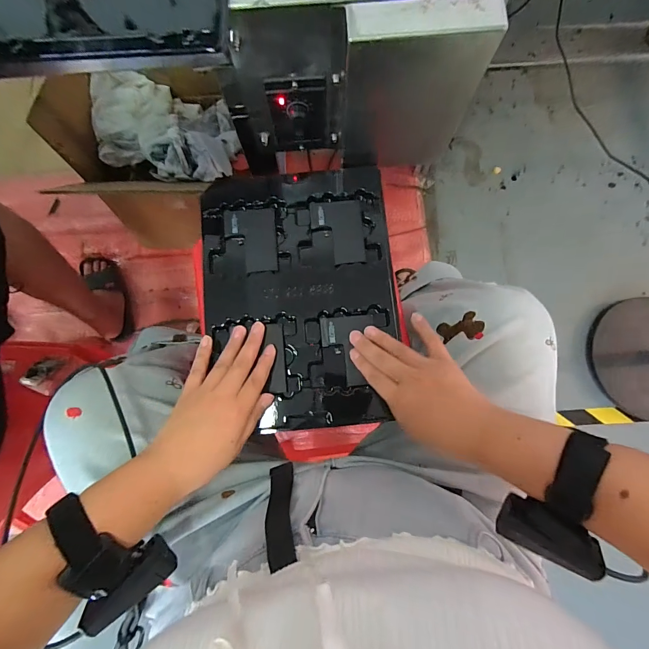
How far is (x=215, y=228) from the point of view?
0.412 meters

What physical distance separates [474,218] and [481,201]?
0.058 m

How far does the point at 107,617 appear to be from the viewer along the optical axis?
0.268 meters

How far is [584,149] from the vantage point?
1107mm

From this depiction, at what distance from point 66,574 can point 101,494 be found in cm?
5.2

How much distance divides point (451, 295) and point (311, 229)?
9.06 inches

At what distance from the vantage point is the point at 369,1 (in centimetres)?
27.1

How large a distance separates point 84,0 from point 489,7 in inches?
12.52

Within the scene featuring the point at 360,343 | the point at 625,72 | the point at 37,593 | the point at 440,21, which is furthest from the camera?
the point at 625,72

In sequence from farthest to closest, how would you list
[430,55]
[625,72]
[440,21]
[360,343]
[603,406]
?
[625,72] > [603,406] > [430,55] > [360,343] > [440,21]

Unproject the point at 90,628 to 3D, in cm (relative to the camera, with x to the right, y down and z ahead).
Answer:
(-18.0, 23.4, 26.7)

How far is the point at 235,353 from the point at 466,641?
289 millimetres

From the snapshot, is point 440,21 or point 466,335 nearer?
point 440,21

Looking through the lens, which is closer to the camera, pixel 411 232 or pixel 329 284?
pixel 329 284

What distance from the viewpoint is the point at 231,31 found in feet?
0.956

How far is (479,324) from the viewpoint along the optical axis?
430 mm

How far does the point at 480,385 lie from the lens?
0.403 m

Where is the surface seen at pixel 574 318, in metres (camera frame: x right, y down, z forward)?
(0.742, -0.019, 1.030)

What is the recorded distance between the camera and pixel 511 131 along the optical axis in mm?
1130

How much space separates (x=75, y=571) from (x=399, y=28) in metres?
0.462

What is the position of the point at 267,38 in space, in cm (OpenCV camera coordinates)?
(-4.9, -24.7, 30.0)

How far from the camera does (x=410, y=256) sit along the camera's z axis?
1.021 meters
